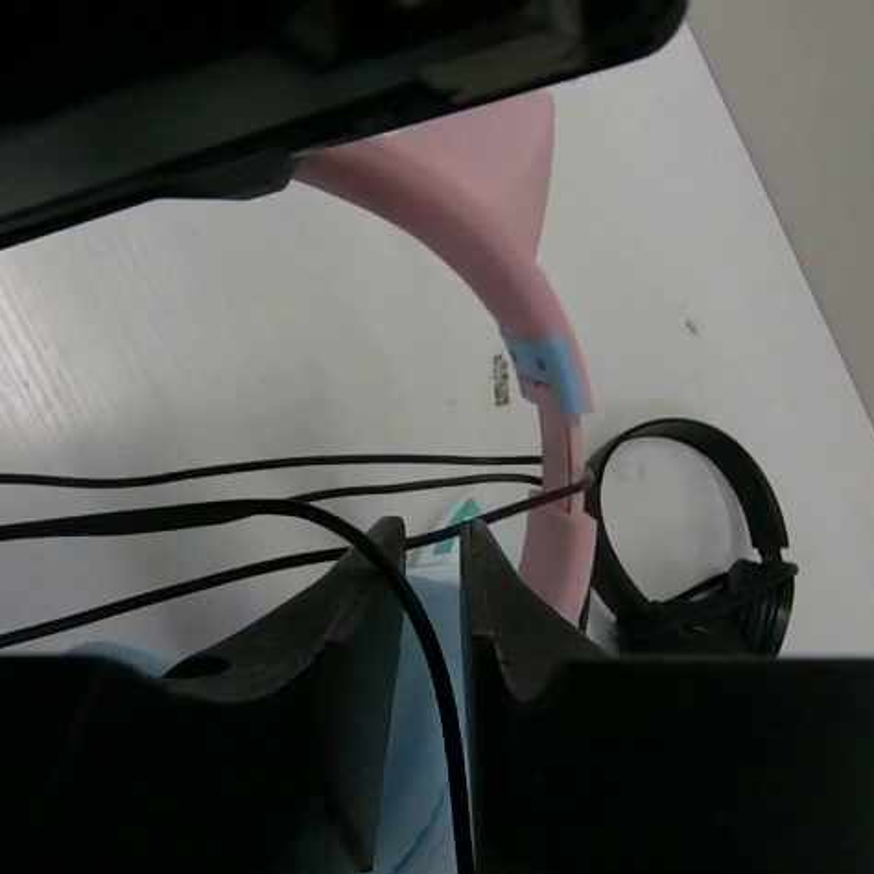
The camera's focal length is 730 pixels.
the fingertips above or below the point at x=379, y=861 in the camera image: above
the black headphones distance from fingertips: 13 inches
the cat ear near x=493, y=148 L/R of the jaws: right
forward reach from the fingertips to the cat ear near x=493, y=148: 3 inches
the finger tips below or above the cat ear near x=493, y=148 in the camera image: below
